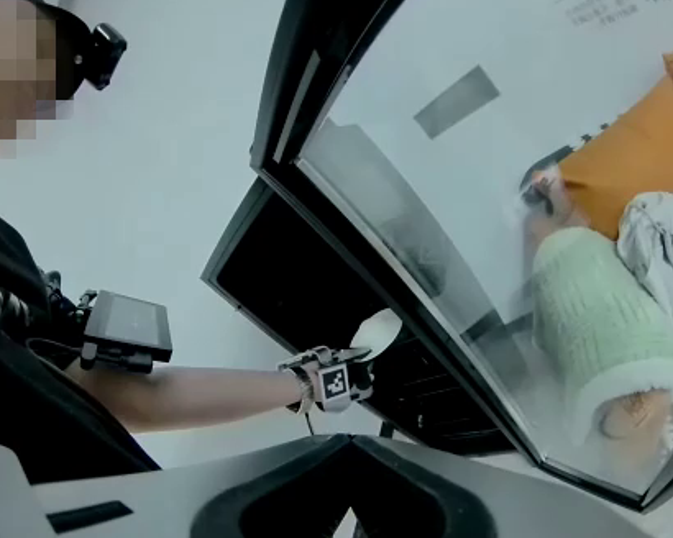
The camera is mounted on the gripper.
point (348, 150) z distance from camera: 218 millimeters
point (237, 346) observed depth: 823 millimeters
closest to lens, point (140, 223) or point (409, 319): point (409, 319)
